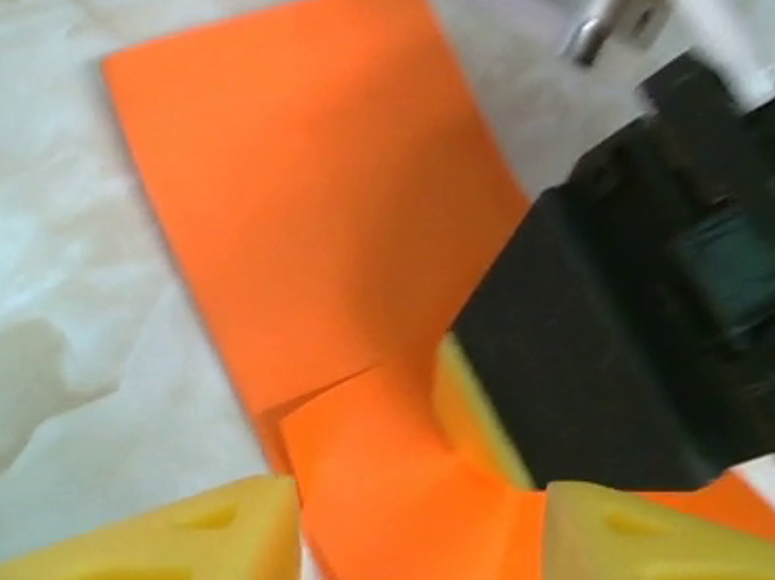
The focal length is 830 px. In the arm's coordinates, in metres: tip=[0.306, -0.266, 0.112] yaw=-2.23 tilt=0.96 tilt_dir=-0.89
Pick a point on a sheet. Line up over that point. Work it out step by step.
Sheet: at (315, 172)
Where the gripper would land: (283, 575)
Gap right in the picture ≈ 0.000 m
Gap up in the picture ≈ 0.099 m
Picture right, in the arm's axes = (cos(yaw), sin(yaw)) = (cos(-2.23), sin(-2.23)) = (-0.612, -0.790)
Picture up, in the arm's axes = (-sin(yaw), cos(yaw)) = (0.790, -0.612)
Move = gap right × picture right + gap up × picture up = 0.000 × (-0.612, -0.790) + 0.099 × (0.790, -0.612) = (0.078, -0.061) m
New position = tip + move = (0.306, -0.266) + (0.078, -0.061) = (0.384, -0.327) m
Distance to move = √(0.078² + (-0.061)²) = 0.099 m
Lined up already (within 0.02 m)? 0.099 ≥ 0.02, so no
